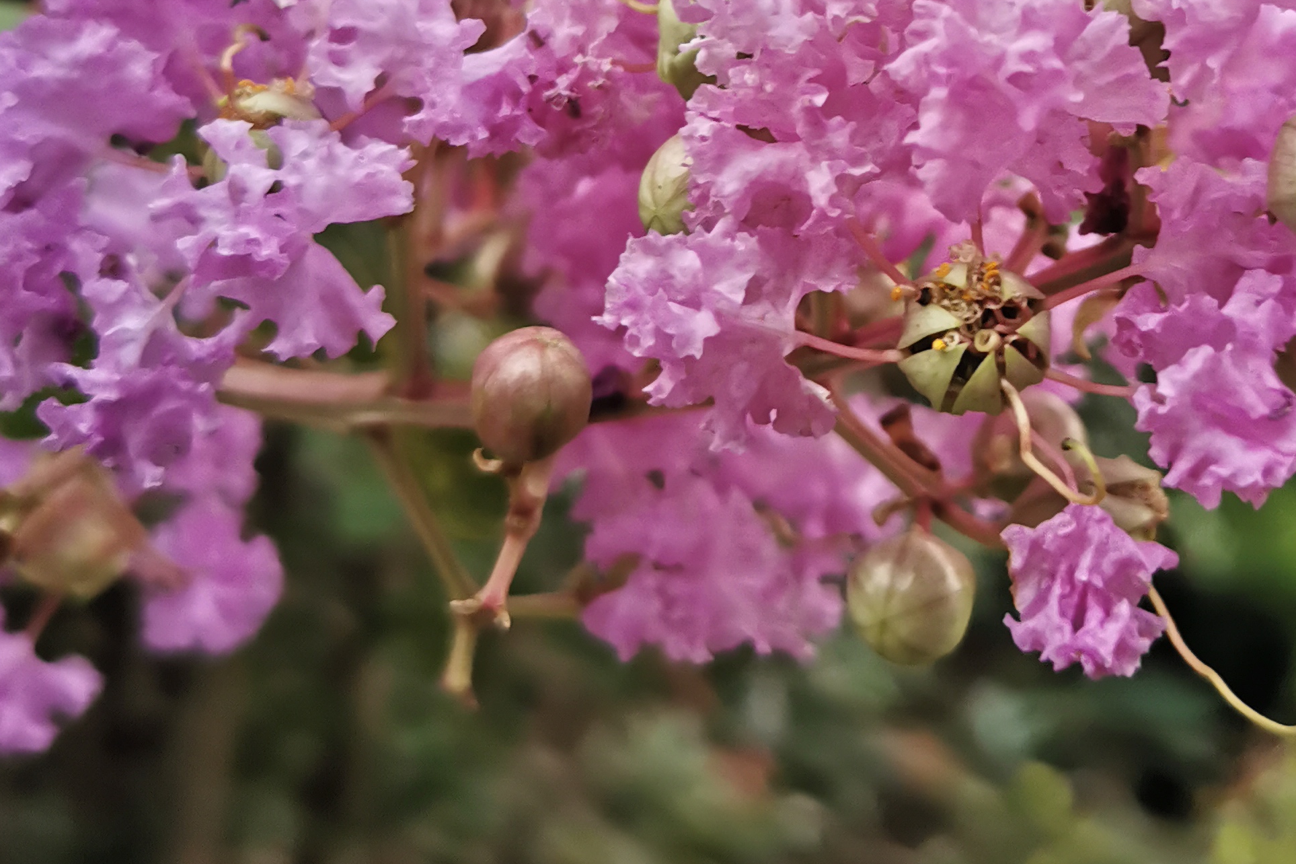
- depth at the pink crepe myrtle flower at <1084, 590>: 0.14 metres
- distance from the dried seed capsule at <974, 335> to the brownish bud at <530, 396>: 0.03 metres
